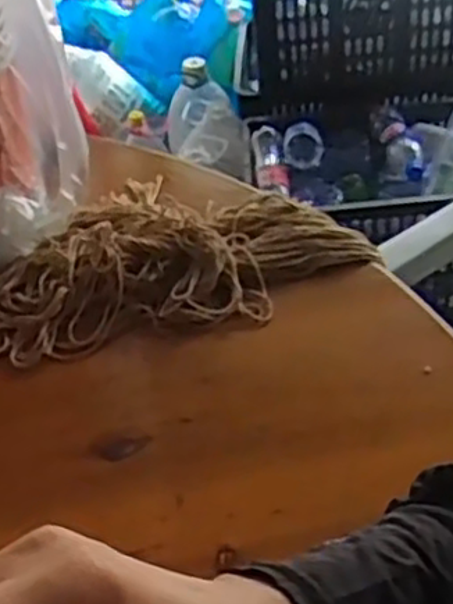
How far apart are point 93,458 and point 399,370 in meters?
0.196

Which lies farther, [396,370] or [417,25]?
[417,25]

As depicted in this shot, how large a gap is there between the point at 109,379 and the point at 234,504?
0.439 ft

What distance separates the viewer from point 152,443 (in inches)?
20.53

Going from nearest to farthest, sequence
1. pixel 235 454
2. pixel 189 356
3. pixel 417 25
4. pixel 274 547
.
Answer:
pixel 274 547 → pixel 235 454 → pixel 189 356 → pixel 417 25

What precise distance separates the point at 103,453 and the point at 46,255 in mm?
192

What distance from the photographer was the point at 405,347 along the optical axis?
0.558m

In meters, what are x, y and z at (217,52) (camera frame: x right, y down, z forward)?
(-0.020, -0.557, 2.095)

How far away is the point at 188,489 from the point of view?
19.20 inches

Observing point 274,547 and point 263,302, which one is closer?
point 274,547

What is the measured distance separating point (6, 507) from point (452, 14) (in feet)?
5.236

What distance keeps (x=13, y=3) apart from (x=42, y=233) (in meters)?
0.169

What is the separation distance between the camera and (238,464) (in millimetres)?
498

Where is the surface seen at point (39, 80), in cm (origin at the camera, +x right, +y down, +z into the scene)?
(-12.6, -14.6, 61.9)

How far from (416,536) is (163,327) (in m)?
0.325

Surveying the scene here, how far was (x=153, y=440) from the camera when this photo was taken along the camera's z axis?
52.4 centimetres

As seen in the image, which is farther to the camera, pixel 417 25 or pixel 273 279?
pixel 417 25

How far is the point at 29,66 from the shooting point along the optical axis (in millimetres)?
613

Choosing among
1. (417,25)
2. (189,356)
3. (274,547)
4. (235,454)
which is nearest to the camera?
(274,547)

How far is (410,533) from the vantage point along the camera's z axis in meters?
0.298

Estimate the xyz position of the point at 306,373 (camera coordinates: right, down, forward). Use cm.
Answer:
(5.0, 4.6, 55.1)

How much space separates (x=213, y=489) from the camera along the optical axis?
486mm

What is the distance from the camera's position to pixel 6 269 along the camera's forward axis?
25.21 inches
